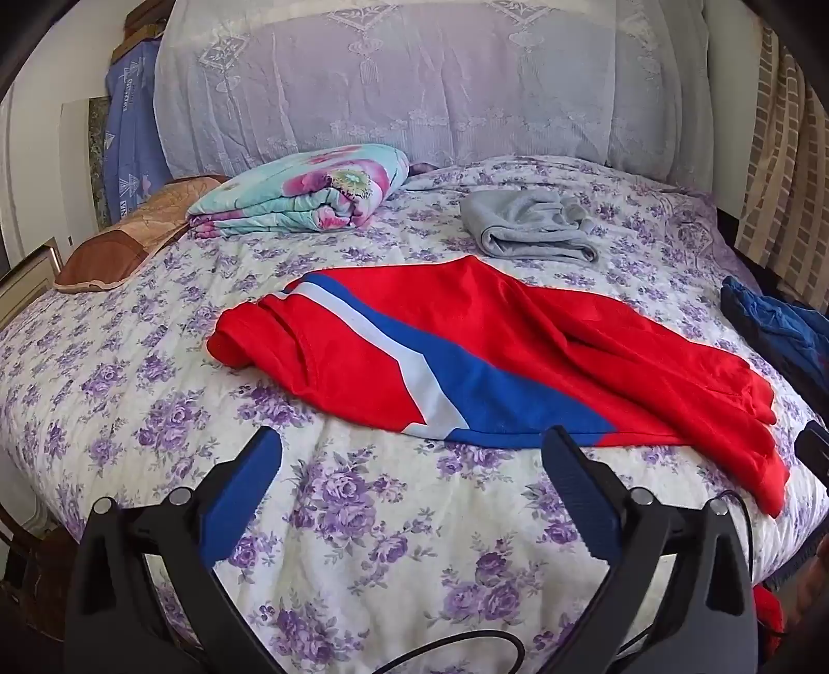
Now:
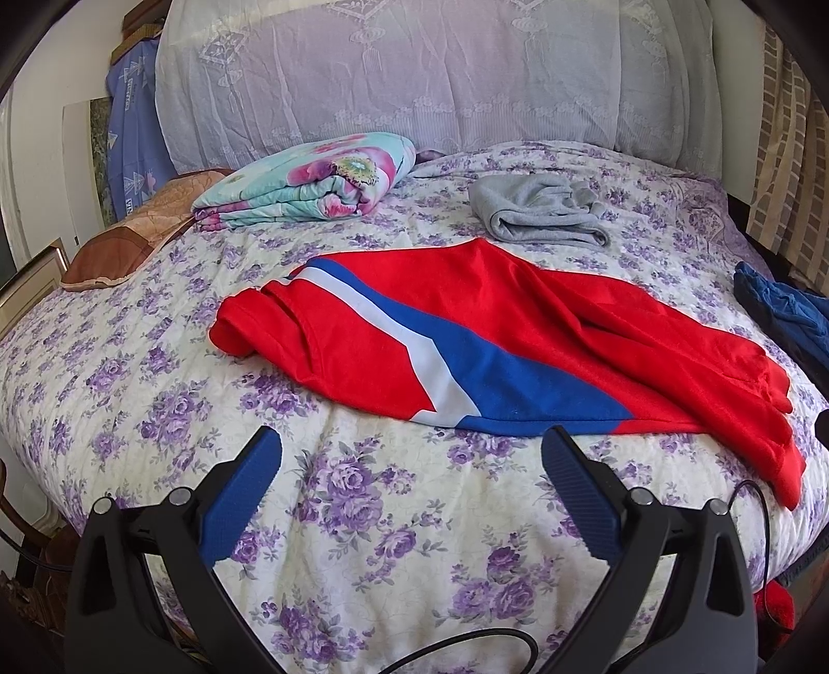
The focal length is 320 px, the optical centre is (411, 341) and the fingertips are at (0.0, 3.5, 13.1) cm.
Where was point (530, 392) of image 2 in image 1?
[517, 406]
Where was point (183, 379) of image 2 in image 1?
[180, 388]
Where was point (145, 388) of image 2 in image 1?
[142, 396]
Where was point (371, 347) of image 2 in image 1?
[364, 361]
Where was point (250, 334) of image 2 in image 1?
[247, 346]
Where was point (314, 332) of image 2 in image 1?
[310, 346]
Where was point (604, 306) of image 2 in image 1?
[590, 323]
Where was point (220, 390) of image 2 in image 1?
[217, 400]
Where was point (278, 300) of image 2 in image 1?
[275, 314]
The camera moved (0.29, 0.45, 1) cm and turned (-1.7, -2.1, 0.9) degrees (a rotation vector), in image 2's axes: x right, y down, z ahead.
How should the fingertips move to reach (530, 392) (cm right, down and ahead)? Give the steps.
Match in image 1: (517, 406)
Lens distortion: small
With the camera's turn undone = (517, 406) rotated by (1.7, 2.1, -0.9) degrees = (531, 395)
Shift in y = 395 - 392 = 3 px, too small to triangulate
Depth by eye ≈ 22.0 cm
Right of the camera ≈ 8.7 cm
Down from the camera ≈ 3.8 cm
From the fingertips = (right, down, depth) - fingertips = (8.7, 3.8, 22.0) - (0.0, 3.5, 13.1) = (8.7, 0.3, 8.9) cm
Between the fingers? no
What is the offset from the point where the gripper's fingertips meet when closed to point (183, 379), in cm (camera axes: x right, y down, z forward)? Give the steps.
Match in image 1: (180, 388)
Lens distortion: too large to triangulate
Depth by eye ≈ 22.7 cm
Right of the camera ≈ -20.0 cm
Down from the camera ≈ 3.4 cm
From the fingertips = (right, down, depth) - fingertips = (-20.0, 3.4, 22.7) - (0.0, 3.5, 13.1) = (-20.0, -0.1, 9.6) cm
Between the fingers? no
